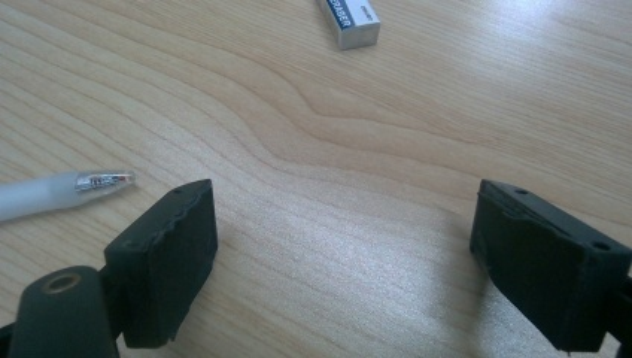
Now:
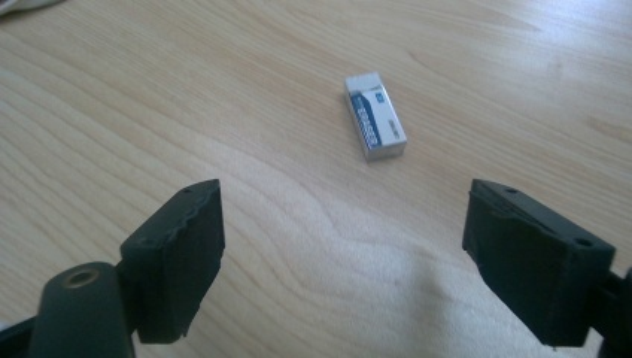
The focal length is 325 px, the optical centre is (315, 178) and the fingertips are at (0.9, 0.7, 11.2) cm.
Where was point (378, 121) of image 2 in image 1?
[350, 7]
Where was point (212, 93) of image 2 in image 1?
out of view
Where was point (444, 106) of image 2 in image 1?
[416, 5]
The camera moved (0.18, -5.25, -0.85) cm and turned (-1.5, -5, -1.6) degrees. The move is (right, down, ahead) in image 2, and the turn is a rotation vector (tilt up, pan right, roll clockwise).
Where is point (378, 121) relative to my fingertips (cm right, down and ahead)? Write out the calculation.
Match in image 1: (350, 7)
Lens distortion: small
With the camera's turn undone = (350, 7) rotated by (1.5, 5, 1.6) degrees = (385, -5)
Parallax in y = -5 − 121 = -126 px
Pixels from centre = -5 − 178 = -183 px
Depth = (focal length × move down − pixels from centre × move ahead) / parallax = (325 × (-5.25) − (-183) × (-0.85)) / (-126) = (-1706.25 − 155.55) / (-126) = -1861.8 / (-126) = 14.8 cm
Right of the camera = (x − centre x) × depth / focal length = (378 − 315) × 14.8 / 325 = 2.9 cm
Down from the camera = (y − centre y) × depth / focal length = (121 − 178) × 14.8 / 325 = -2.6 cm
Offset = (right, down, depth) − fingertips = (2.9, -2.6, 14.8) − (0.9, 0.7, 11.2) = (2.0, -3.3, 3.6) cm
If I closed now, would that point be between the fingertips? no
